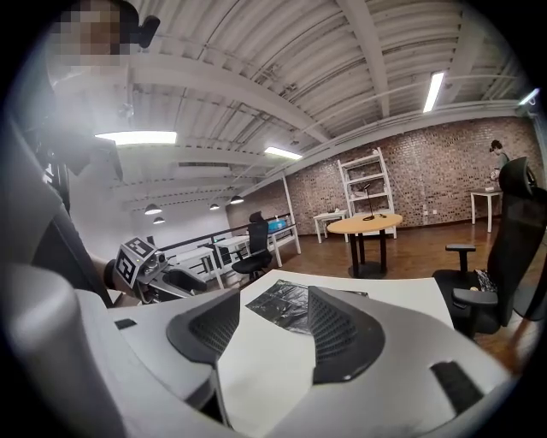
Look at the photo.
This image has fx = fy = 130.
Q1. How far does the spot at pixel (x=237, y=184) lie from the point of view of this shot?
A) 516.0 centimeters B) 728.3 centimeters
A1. A

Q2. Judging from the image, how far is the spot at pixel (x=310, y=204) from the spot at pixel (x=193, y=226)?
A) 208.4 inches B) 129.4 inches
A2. A

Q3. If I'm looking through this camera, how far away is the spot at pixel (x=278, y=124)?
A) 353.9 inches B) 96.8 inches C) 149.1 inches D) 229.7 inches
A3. B

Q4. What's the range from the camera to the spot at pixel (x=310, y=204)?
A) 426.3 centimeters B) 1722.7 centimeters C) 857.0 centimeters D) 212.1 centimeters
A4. A

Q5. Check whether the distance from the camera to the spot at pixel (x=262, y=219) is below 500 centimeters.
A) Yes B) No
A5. A

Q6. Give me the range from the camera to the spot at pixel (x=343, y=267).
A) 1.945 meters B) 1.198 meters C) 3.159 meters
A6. A

